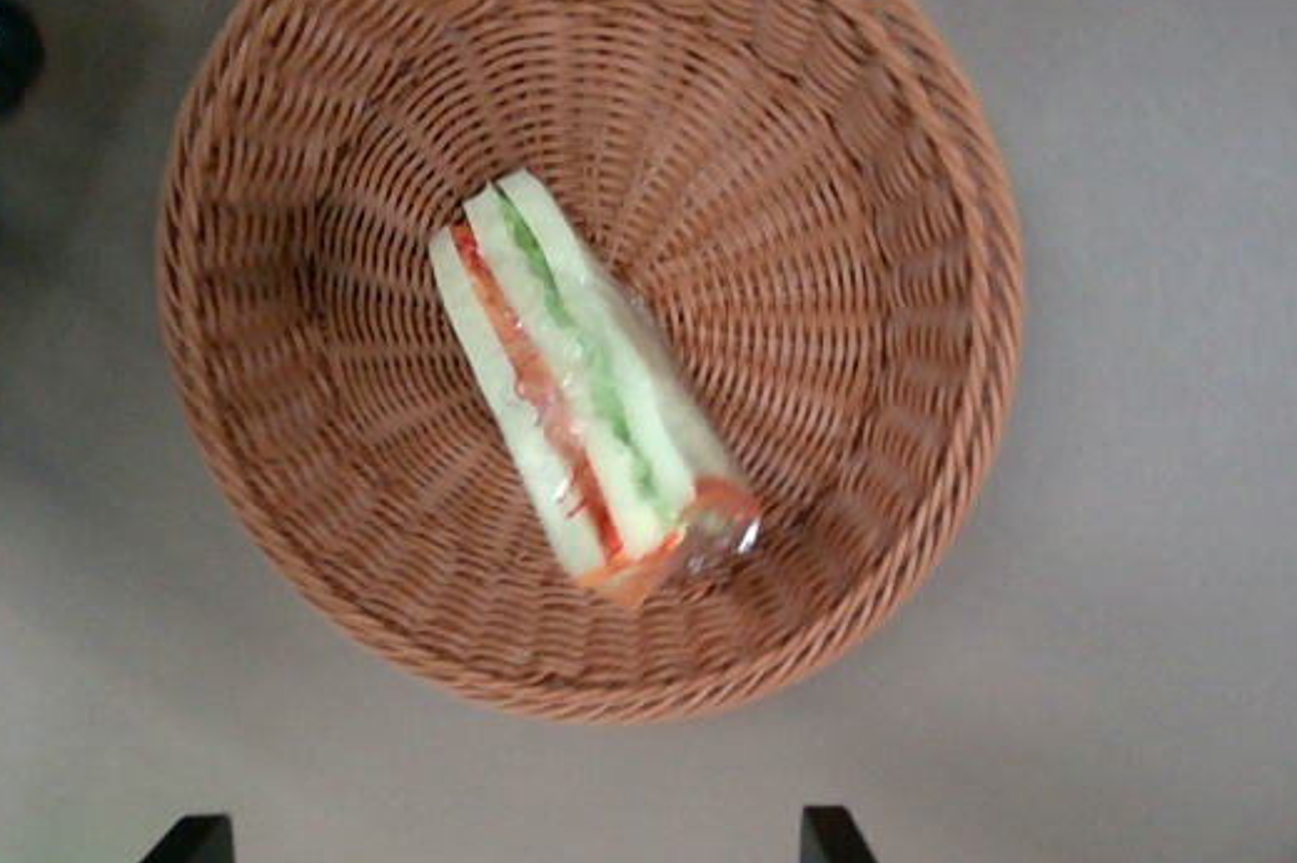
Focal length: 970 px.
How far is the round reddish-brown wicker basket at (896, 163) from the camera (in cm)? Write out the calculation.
Physical size ≈ 29.0 cm
Opposite edges: (160, 304), (1021, 304)
Apparent size = 1021 − 160 = 861 px
Distance from the camera = focal length × physical size ÷ apparent size = 970 × 29.0 ÷ 861 = 32.7 cm
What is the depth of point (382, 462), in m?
0.39
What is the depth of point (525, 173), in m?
0.34
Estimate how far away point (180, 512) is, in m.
0.43
